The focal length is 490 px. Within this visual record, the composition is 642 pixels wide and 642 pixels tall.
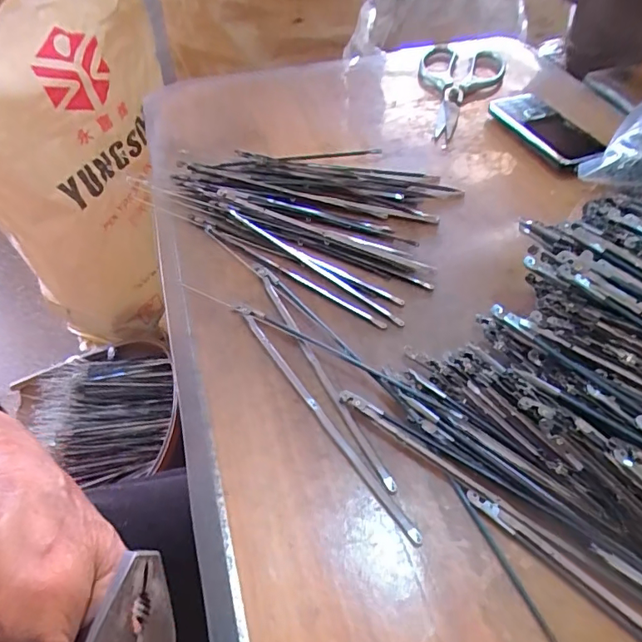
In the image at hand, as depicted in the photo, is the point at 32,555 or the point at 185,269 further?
the point at 185,269

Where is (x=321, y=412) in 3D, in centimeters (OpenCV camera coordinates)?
(0.0, 5.4, 28.7)

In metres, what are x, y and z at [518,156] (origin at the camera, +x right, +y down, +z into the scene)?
(0.186, -0.154, 0.457)

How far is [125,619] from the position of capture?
118 mm

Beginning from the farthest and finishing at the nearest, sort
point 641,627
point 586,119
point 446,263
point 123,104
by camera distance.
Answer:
point 123,104
point 586,119
point 446,263
point 641,627

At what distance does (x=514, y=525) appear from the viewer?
0.24 m

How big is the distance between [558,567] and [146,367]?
82.4 centimetres

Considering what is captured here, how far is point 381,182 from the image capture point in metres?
0.42

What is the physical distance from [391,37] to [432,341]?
862 millimetres

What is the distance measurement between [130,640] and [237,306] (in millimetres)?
238

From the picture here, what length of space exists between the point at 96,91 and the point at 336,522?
0.78 meters

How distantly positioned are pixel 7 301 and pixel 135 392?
24.11 inches

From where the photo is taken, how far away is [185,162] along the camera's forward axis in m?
0.43

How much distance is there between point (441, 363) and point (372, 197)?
181mm

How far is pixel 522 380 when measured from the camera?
0.866 feet

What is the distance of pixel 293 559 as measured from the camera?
239 millimetres

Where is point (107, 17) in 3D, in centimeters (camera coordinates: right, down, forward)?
(-34.8, -49.4, 79.2)

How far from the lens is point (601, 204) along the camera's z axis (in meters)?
0.31

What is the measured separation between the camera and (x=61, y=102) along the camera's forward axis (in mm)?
721

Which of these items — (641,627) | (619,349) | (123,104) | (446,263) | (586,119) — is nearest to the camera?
(641,627)

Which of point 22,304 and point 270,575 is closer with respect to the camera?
point 270,575

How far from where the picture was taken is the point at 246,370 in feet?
1.02
